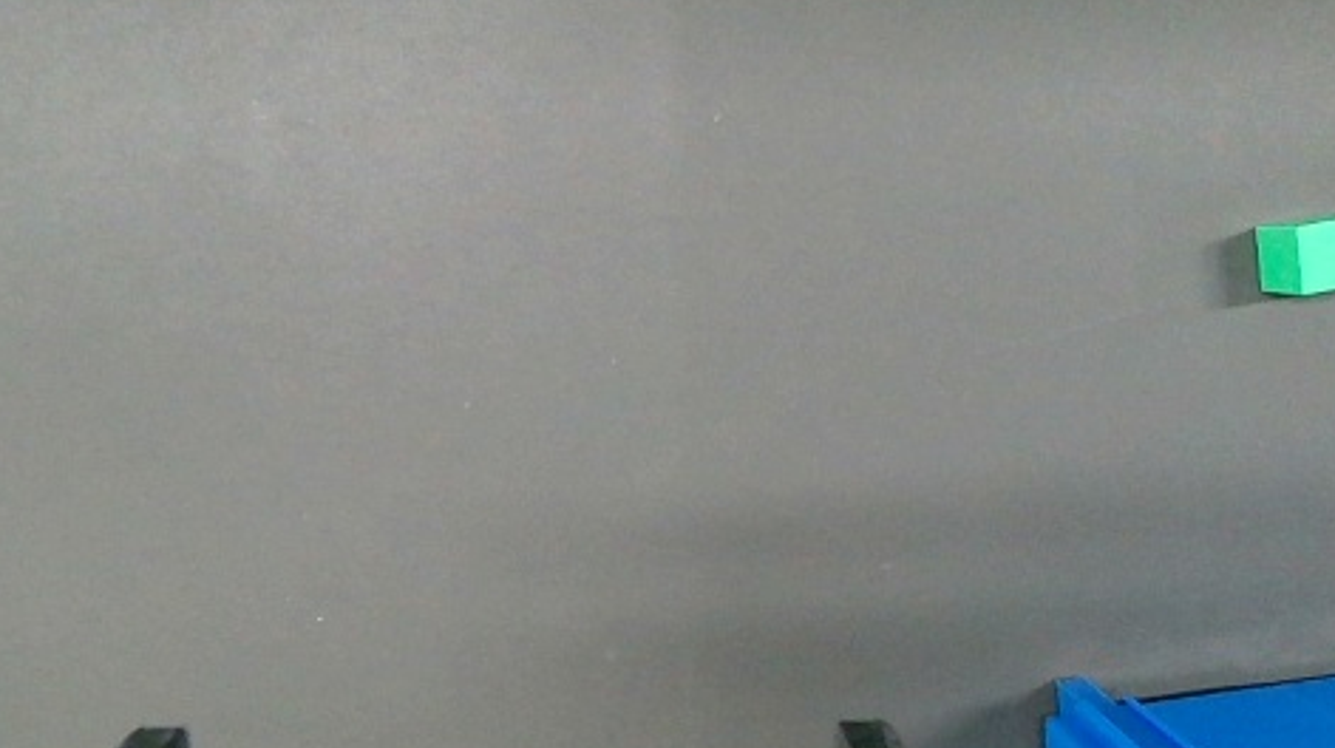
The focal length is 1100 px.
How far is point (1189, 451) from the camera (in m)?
0.59
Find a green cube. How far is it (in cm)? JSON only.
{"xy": [1319, 256], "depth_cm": 55.4}
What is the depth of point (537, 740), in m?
0.60
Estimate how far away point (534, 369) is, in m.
0.58
